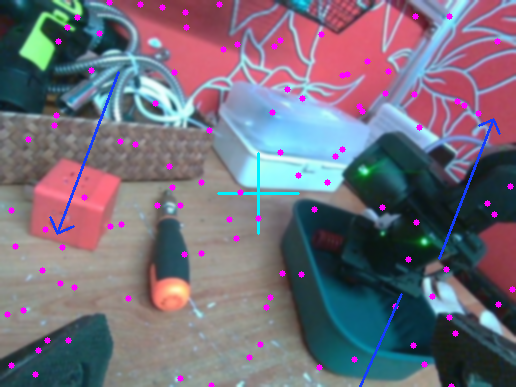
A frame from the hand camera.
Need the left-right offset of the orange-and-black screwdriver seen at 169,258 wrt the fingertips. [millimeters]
Left: 98 millimetres
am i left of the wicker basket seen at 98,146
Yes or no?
No
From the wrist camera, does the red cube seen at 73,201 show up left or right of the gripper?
Left
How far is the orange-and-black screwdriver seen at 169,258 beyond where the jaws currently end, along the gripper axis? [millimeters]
201 millimetres
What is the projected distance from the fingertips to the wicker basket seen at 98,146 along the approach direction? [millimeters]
296 millimetres
